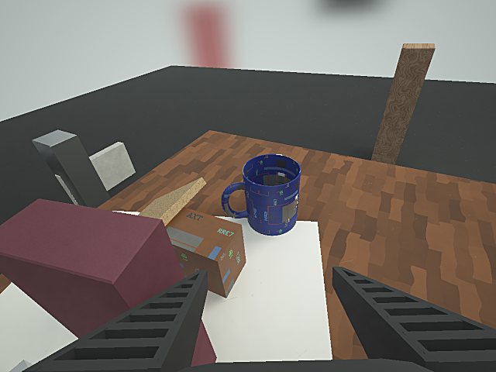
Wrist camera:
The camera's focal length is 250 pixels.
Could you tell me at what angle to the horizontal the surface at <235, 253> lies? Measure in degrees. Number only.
90
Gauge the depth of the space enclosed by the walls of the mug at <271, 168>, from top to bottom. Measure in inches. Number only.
3
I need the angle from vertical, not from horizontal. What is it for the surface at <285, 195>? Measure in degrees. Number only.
1
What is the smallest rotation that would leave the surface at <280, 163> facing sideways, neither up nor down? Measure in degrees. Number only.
0
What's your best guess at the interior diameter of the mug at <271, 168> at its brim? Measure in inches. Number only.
3
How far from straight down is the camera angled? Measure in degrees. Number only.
53
